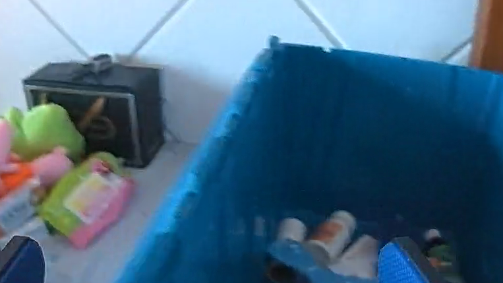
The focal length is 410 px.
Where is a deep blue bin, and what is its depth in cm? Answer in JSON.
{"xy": [470, 154], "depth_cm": 53.2}
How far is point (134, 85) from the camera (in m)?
0.743
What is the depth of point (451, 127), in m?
0.528
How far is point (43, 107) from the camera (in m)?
0.727
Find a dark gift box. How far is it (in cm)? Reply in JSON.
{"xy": [118, 97], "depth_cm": 73.7}
